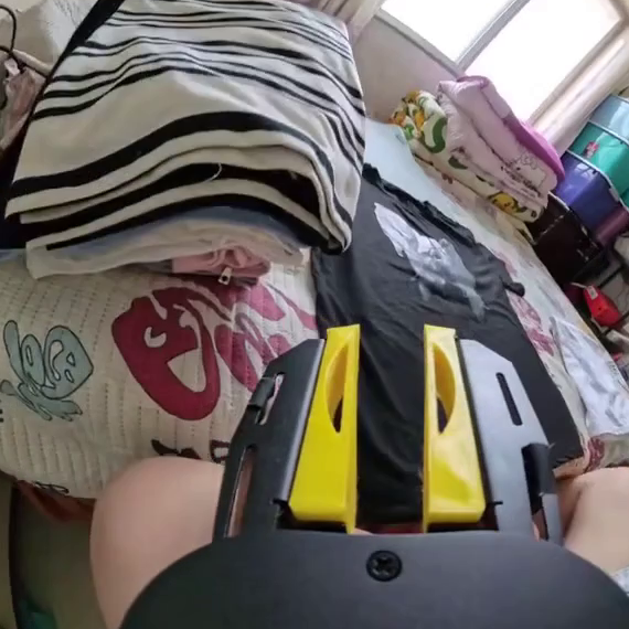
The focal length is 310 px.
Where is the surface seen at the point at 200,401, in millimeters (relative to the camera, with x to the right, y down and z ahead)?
(-107, 77, 275)

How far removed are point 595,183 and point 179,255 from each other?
2.735 m

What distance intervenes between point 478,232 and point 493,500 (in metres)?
1.341

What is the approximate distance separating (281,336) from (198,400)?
0.398ft

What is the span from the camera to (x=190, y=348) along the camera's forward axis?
0.966ft

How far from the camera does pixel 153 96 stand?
170 millimetres

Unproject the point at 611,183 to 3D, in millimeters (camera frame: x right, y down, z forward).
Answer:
(2233, -1086, 1529)

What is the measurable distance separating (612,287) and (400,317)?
3107 mm

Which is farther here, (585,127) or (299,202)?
(585,127)

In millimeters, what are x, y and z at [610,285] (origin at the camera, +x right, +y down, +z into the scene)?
(2799, -317, 2049)

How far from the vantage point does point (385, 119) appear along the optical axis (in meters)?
2.034

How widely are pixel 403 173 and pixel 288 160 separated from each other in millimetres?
1067

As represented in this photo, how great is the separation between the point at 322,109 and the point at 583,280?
10.065 feet

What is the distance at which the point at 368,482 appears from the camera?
0.943 ft

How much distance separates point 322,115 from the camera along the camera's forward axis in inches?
9.46

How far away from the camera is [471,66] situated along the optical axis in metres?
1.868

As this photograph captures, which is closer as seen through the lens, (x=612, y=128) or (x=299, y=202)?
(x=299, y=202)

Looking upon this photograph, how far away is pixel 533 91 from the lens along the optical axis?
189.8 cm

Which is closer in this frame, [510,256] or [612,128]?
[510,256]

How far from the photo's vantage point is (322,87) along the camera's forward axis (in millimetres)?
268

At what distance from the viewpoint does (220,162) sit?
0.179 m

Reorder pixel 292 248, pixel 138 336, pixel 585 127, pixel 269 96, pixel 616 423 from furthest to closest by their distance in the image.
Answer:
pixel 585 127 > pixel 616 423 > pixel 292 248 > pixel 138 336 > pixel 269 96

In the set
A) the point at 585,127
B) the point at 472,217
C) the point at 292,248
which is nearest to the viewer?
the point at 292,248
